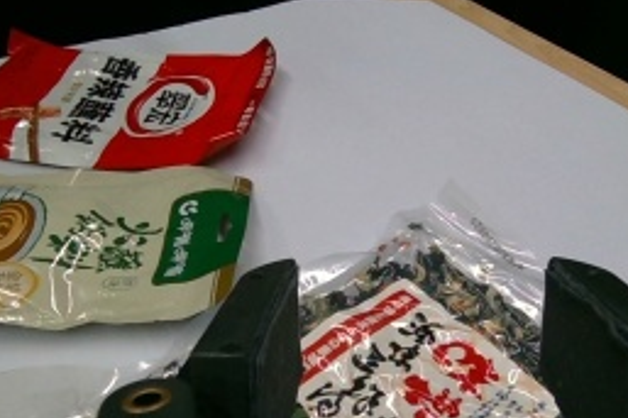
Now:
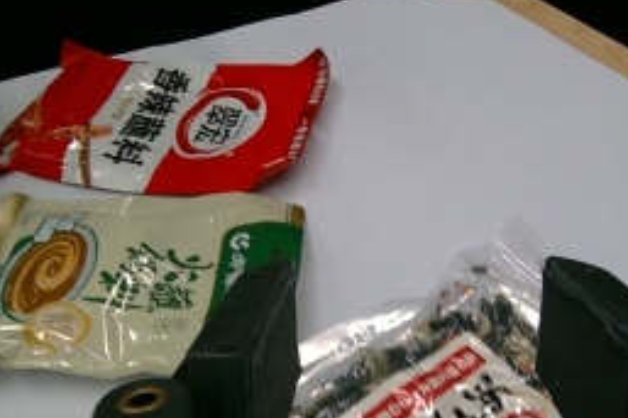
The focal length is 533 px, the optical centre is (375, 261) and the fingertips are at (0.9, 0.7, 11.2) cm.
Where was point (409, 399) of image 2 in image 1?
[348, 334]
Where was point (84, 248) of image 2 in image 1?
[32, 214]
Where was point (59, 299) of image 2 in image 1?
[7, 259]
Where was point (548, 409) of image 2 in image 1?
[478, 339]
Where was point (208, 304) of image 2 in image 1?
[157, 264]
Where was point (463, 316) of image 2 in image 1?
[399, 265]
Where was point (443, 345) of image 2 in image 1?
[381, 290]
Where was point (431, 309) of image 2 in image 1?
[370, 260]
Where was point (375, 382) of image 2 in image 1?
[316, 321]
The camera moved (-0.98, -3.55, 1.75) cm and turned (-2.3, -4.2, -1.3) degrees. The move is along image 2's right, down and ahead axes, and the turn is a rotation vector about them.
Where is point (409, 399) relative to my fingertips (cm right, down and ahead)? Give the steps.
In image 1: (348, 334)
Lens distortion: small
With the camera's turn undone = (348, 334) rotated by (2.3, 4.2, 1.3) degrees = (386, 312)
Parallax in y = 312 − 399 = -87 px
Pixels from centre = 312 − 261 = 51 px
Depth = (focal length × move down − pixels from centre × move ahead) ÷ parallax = (533 × (-3.55) − 51 × 1.75) ÷ (-87) = (-1892.15 − 89.25) ÷ (-87) = -1981.4 ÷ (-87) = 22.8 cm
Right of the camera = (x − centre x) × depth ÷ focal length = (409 − 375) × 22.8 ÷ 533 = 1.5 cm
Down from the camera = (y − centre y) × depth ÷ focal length = (399 − 261) × 22.8 ÷ 533 = 5.9 cm
From the fingertips = (right, down, depth) − fingertips = (1.5, 5.9, 22.8) − (0.9, 0.7, 11.2) = (0.6, 5.2, 11.6) cm
Would closing now pinch that exact spot? no
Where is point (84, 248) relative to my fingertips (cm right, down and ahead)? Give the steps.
In image 1: (32, 214)
Lens distortion: small
With the camera's turn undone = (32, 214) rotated by (2.3, 4.2, 1.3) degrees = (85, 188)
Parallax in y = 188 − 248 = -60 px
Pixels from centre = 188 − 261 = -73 px
Depth = (focal length × move down − pixels from centre × move ahead) ÷ parallax = (533 × (-3.55) − (-73) × 1.75) ÷ (-60) = (-1892.15 − (-127.75)) ÷ (-60) = -1764.4 ÷ (-60) = 29.4 cm
Right of the camera = (x − centre x) × depth ÷ focal length = (84 − 375) × 29.4 ÷ 533 = -16.1 cm
Down from the camera = (y − centre y) × depth ÷ focal length = (248 − 261) × 29.4 ÷ 533 = -0.7 cm
From the fingertips = (right, down, depth) − fingertips = (-16.1, -0.7, 29.4) − (0.9, 0.7, 11.2) = (-17.0, -1.4, 18.2) cm
Would closing now pinch that exact spot? no
